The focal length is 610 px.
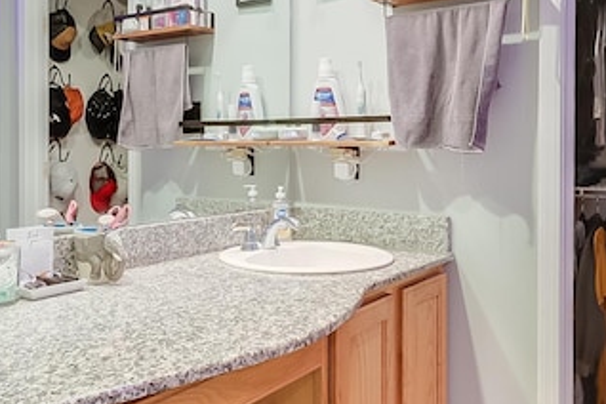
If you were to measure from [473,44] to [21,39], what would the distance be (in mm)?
1206

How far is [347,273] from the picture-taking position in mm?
1604

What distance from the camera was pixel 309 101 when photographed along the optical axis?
217cm

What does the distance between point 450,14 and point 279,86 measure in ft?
2.12

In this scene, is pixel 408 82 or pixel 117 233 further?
pixel 408 82

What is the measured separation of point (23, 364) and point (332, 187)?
4.60ft

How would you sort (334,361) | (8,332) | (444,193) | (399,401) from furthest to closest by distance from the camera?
(444,193), (399,401), (334,361), (8,332)

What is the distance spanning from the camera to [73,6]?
151 centimetres

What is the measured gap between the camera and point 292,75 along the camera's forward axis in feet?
7.20

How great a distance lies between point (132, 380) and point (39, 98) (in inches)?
34.7

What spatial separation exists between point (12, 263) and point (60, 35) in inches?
24.0

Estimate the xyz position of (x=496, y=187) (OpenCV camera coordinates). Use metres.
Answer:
(0.56, -0.05, 1.85)

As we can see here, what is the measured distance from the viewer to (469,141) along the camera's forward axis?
173 centimetres

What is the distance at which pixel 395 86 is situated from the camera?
1875mm

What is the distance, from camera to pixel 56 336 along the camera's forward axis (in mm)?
1033

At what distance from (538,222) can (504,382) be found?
49 centimetres

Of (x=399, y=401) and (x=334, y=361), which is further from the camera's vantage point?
(x=399, y=401)

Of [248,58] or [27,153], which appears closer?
[27,153]

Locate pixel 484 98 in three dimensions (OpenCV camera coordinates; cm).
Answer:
(50, -29, 172)

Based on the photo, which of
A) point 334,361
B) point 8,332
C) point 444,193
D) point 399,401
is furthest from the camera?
point 444,193

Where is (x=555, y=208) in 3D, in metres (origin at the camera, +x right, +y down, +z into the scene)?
(0.69, 0.02, 1.75)

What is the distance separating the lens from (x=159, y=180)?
1.82m

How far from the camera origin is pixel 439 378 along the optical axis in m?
1.87
